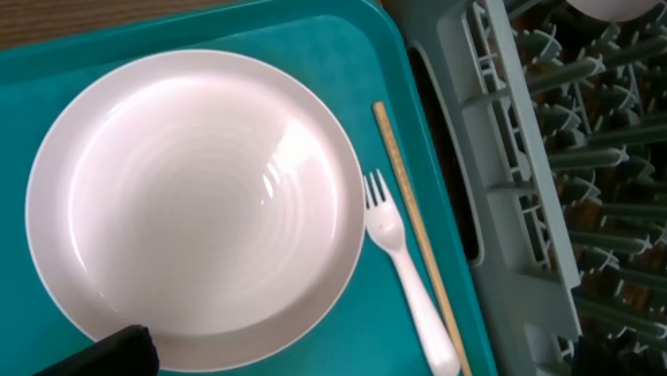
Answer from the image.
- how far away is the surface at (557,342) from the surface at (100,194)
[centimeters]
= 28
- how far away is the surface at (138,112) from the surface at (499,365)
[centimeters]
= 29
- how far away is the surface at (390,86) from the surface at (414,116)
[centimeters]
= 3
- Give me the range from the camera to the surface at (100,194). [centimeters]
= 26
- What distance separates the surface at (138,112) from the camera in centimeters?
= 26
